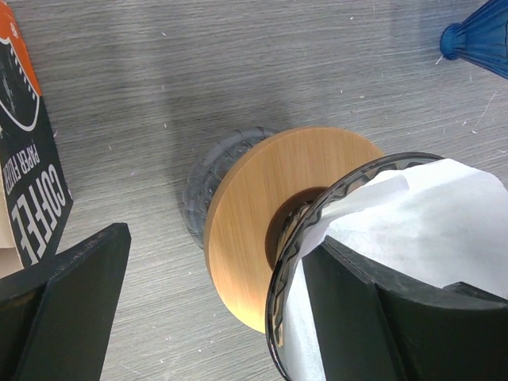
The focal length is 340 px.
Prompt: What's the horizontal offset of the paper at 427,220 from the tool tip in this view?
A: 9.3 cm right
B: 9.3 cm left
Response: A

